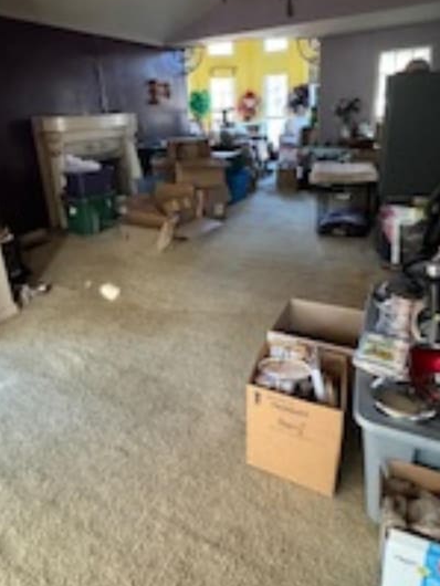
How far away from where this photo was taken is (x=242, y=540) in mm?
1415

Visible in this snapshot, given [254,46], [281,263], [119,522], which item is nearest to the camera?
[119,522]

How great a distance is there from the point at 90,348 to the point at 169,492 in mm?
1080

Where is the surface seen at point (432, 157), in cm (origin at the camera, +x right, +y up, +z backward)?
(181, 118, -327)

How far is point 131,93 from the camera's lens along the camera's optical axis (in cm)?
569

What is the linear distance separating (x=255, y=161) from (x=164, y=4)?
2.78 meters

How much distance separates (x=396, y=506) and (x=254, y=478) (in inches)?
21.7

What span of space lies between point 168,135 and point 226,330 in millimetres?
5339

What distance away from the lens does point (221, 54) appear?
988 cm

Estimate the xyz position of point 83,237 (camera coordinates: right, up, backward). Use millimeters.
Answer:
(-1527, 651, -4307)

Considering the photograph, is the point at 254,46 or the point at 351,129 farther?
the point at 254,46

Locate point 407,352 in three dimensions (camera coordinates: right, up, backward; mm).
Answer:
(577, -168, -1284)

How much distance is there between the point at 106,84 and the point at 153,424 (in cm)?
505

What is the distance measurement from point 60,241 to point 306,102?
7.29 metres

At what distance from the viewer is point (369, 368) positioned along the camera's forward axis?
125 centimetres

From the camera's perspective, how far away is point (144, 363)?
2250 mm

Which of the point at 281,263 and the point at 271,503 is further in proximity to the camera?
the point at 281,263

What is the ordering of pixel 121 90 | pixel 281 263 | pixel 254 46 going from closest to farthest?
1. pixel 281 263
2. pixel 121 90
3. pixel 254 46

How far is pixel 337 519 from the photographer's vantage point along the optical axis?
4.79 feet

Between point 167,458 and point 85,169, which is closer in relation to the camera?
point 167,458

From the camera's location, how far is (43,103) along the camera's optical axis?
4.33 metres

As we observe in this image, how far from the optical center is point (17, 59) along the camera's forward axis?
3926 millimetres

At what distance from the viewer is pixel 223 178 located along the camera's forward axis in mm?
4563
